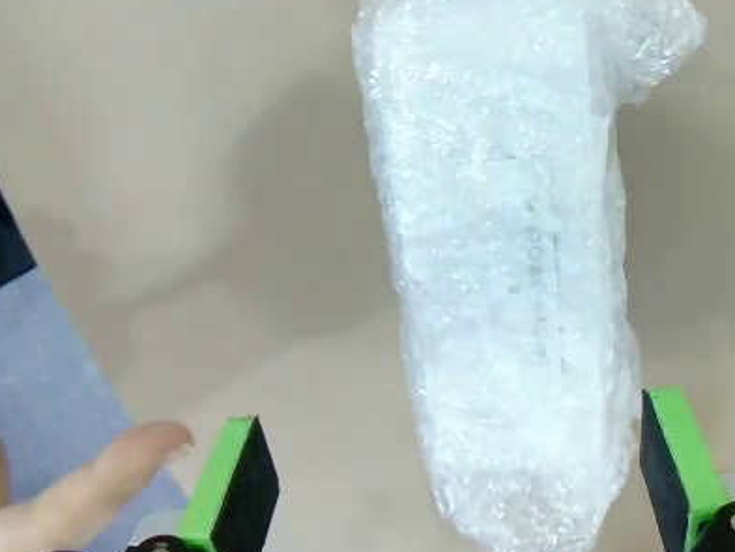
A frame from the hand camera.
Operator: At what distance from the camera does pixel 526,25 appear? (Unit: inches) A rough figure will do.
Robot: It's about 5 inches away.
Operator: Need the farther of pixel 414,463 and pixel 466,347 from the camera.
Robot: The farther one is pixel 414,463.
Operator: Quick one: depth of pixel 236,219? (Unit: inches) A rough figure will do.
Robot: It's roughly 10 inches from the lens.
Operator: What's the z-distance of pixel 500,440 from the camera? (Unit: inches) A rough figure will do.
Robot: The depth is 7 inches.
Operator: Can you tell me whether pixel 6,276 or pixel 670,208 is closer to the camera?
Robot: Pixel 670,208, by the look of it.
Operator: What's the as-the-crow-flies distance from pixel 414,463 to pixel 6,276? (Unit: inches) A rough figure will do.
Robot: Roughly 15 inches in a straight line.
